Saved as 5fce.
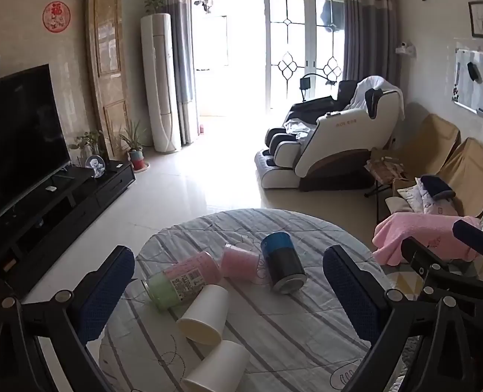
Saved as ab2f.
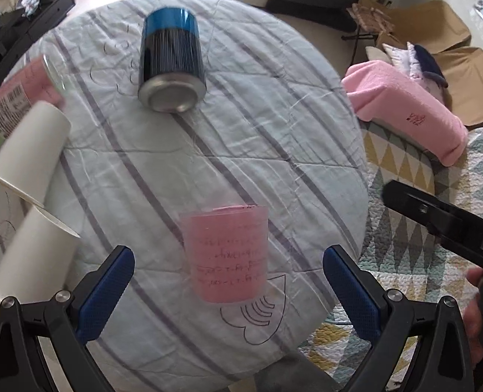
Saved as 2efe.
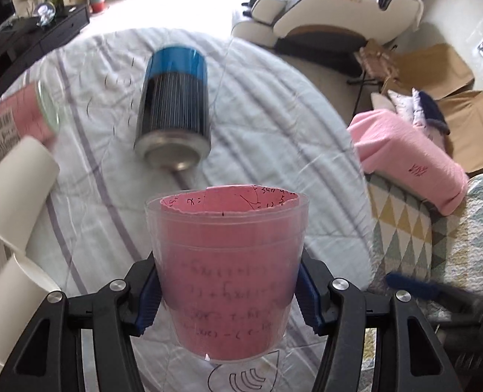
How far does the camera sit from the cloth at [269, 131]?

around 0.8 ft

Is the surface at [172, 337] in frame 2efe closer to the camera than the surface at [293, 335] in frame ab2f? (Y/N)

Y

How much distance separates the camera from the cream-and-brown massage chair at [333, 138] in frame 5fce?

around 5.3 ft

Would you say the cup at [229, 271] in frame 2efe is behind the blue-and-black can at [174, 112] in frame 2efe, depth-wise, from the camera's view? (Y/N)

N

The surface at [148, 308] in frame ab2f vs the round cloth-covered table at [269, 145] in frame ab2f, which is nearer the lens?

the surface at [148, 308] in frame ab2f

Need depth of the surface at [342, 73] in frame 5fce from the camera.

around 6.9 ft

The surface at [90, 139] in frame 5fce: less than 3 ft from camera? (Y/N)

N

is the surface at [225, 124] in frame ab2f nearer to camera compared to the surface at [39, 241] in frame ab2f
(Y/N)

N

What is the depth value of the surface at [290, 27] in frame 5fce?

around 7.0 ft

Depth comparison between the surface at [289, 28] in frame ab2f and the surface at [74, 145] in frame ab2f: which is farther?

the surface at [289, 28] in frame ab2f

